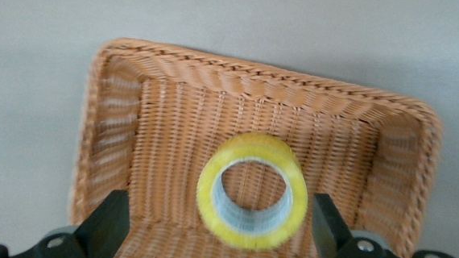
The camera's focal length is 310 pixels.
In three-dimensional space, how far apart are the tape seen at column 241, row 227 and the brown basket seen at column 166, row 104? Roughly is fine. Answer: 159mm
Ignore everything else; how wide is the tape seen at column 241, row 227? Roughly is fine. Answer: 111mm
